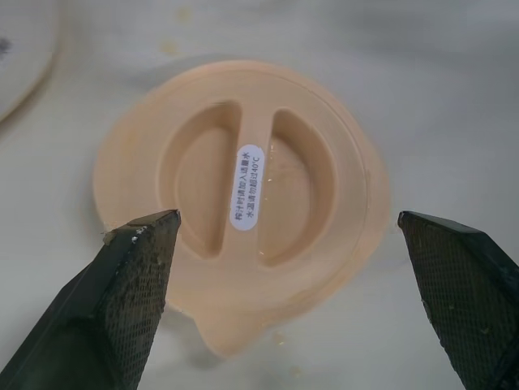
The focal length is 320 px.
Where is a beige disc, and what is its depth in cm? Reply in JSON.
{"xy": [274, 179], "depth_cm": 17.0}
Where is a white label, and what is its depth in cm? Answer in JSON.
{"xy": [246, 197], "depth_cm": 14.2}
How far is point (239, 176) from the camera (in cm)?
14.4
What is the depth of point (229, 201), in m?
0.14
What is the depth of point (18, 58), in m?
0.16
